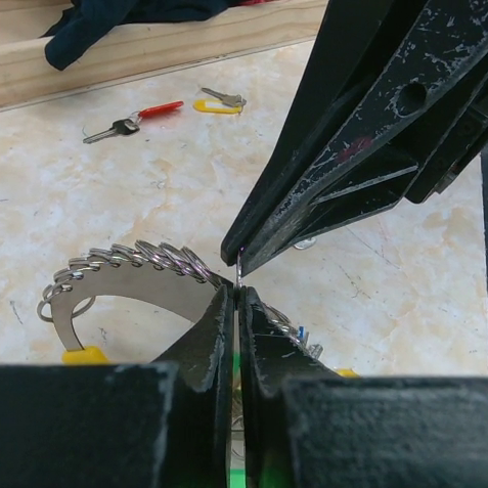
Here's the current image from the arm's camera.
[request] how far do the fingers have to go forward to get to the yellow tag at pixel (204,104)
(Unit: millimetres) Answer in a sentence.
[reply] The fingertips would draw even with the yellow tag at pixel (204,104) after a forward move of 299 mm.
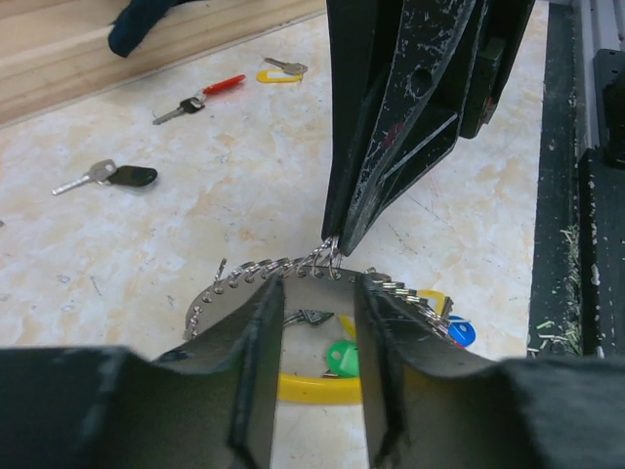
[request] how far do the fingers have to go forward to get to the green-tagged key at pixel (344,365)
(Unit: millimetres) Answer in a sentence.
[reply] The fingertips would draw even with the green-tagged key at pixel (344,365) after a forward move of 6 mm.
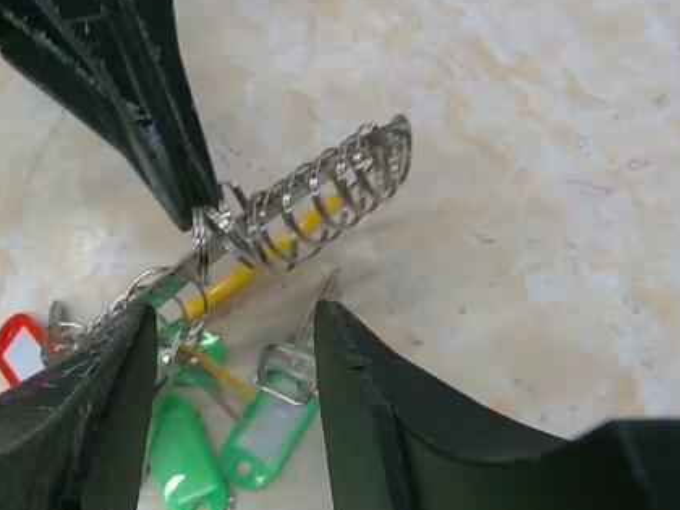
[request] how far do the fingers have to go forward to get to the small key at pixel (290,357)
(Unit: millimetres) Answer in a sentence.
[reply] The fingertips would draw even with the small key at pixel (290,357) after a forward move of 39 mm.
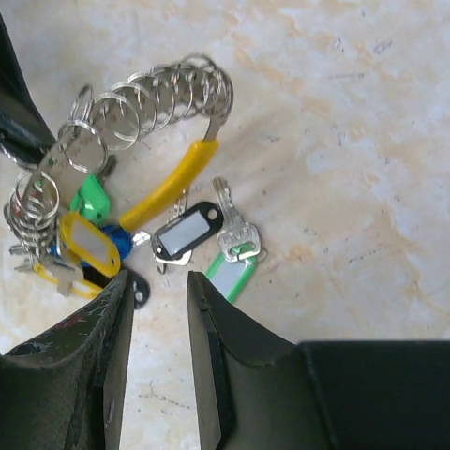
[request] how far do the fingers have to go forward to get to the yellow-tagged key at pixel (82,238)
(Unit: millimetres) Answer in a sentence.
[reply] The fingertips would draw even with the yellow-tagged key at pixel (82,238) after a forward move of 30 mm.
